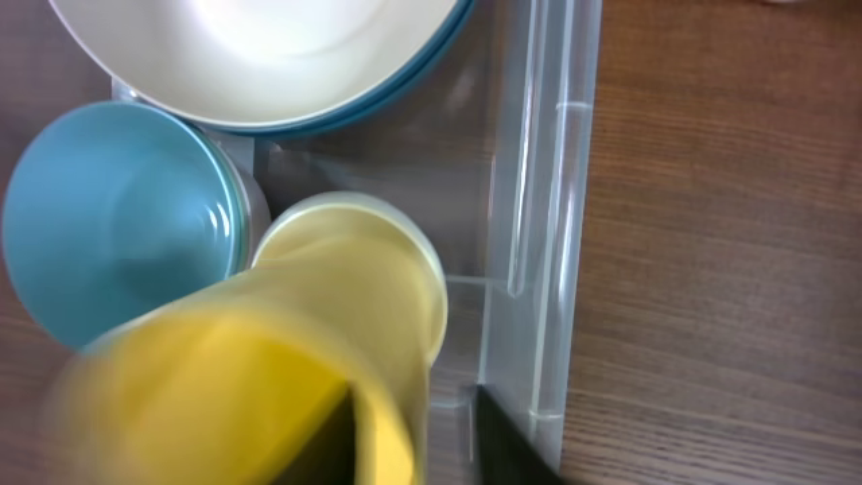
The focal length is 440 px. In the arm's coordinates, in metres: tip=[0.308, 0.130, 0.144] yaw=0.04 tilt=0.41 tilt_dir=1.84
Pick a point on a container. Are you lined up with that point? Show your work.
Container: at (472, 152)
Going straight down, the gripper lands at: (455, 294)
Error right in the picture ≈ 0.008 m
Error up in the picture ≈ 0.081 m
Picture right, in the arm's axes = (cos(yaw), sin(yaw)) = (cos(0.04), sin(0.04)) = (0.999, 0.040)
Picture up, in the arm's axes = (-sin(yaw), cos(yaw)) = (-0.040, 0.999)
Move = error right * picture right + error up * picture up = 0.008 * (0.999, 0.040) + 0.081 * (-0.040, 0.999) = (0.005, 0.081) m
Target = tip + move = (0.308, 0.130) + (0.005, 0.081) = (0.313, 0.211) m
Distance to move = sqrt(0.005^2 + 0.081^2) = 0.081 m
Lined up (within 0.02 m)? 0.081 >= 0.02, so no
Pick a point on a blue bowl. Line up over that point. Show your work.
Blue bowl: at (124, 209)
Going straight down, the gripper lands at: (455, 294)
Error right in the picture ≈ -0.180 m
Error up in the picture ≈ 0.046 m
Picture right, in the arm's axes = (cos(yaw), sin(yaw)) = (cos(0.04), sin(0.04)) = (0.999, 0.040)
Picture up, in the arm's axes = (-sin(yaw), cos(yaw)) = (-0.040, 0.999)
Move = error right * picture right + error up * picture up = -0.180 * (0.999, 0.040) + 0.046 * (-0.040, 0.999) = (-0.182, 0.039) m
Target = tip + move = (0.308, 0.130) + (-0.182, 0.039) = (0.126, 0.169) m
Distance to move = sqrt((-0.182)^2 + 0.039^2) = 0.186 m
Lined up to begin with (within 0.02 m)? 0.186 >= 0.02, so no
